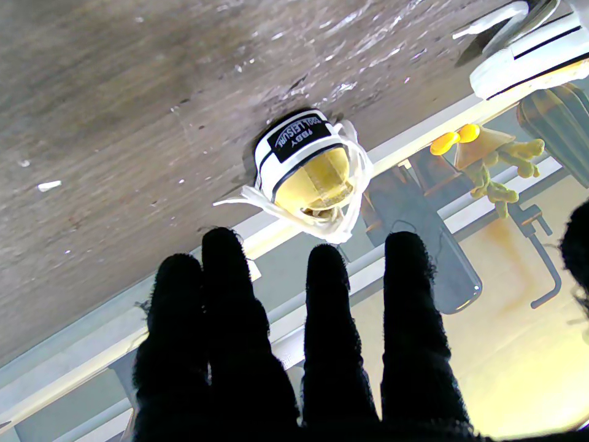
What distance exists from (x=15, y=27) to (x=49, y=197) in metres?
0.10

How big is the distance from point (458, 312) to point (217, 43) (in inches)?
21.30

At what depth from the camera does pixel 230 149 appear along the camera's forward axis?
0.23 m

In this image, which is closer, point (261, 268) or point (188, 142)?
point (188, 142)

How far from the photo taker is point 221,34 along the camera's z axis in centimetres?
12.4

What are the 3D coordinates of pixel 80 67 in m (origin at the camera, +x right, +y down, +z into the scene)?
(-0.065, -0.047, 0.105)

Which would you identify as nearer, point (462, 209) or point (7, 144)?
point (7, 144)

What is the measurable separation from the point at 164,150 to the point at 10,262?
0.12 m

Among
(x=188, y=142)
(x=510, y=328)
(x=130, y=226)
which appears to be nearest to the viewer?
(x=188, y=142)

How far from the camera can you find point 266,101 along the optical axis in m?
0.20

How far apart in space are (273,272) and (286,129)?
1.135ft

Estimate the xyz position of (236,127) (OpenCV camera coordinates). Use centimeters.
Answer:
(-3.5, -5.6, 20.6)

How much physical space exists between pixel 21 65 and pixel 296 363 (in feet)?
1.68

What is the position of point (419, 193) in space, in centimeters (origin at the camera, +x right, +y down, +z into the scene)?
(20.9, -4.6, 55.3)

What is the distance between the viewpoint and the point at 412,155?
0.56 meters

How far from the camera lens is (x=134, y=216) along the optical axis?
25.2cm

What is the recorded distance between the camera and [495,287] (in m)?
0.53

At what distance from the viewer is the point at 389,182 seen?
0.56m

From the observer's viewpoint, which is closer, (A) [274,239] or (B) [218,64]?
(B) [218,64]

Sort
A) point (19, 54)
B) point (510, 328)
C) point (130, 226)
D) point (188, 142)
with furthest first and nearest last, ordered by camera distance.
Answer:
1. point (510, 328)
2. point (130, 226)
3. point (188, 142)
4. point (19, 54)

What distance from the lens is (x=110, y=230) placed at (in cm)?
25.4

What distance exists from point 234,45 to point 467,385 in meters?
0.59

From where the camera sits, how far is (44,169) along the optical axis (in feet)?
0.47
